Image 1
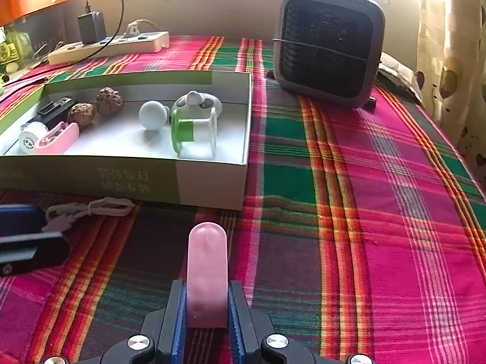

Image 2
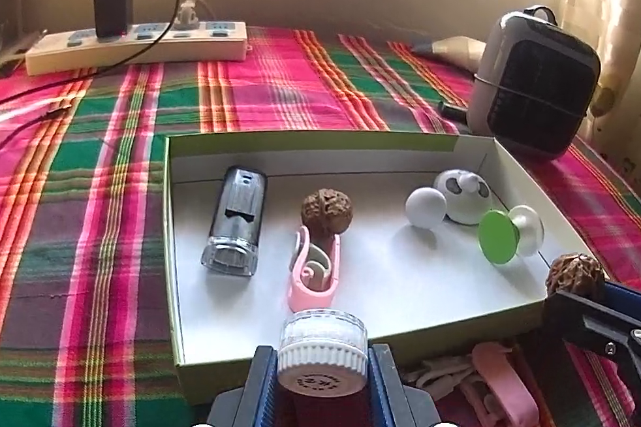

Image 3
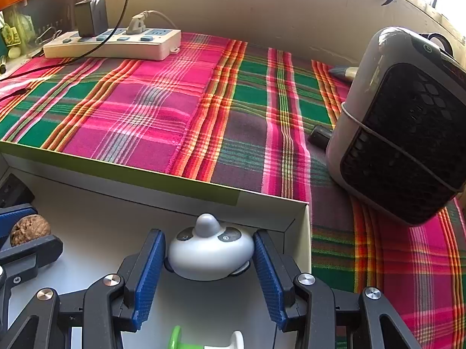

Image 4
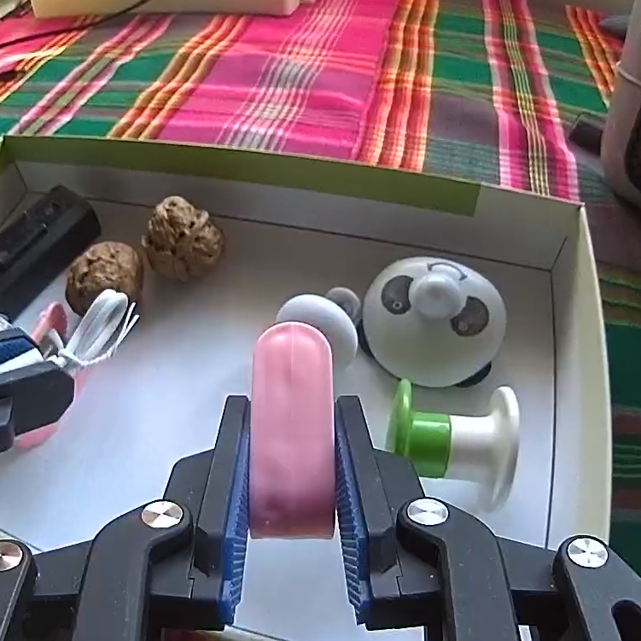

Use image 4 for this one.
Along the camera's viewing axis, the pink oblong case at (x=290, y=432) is 10.4 cm out.
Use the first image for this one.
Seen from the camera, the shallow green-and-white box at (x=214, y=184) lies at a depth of 15.3 cm.
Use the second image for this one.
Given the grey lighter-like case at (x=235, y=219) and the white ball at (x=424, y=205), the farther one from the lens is the white ball.
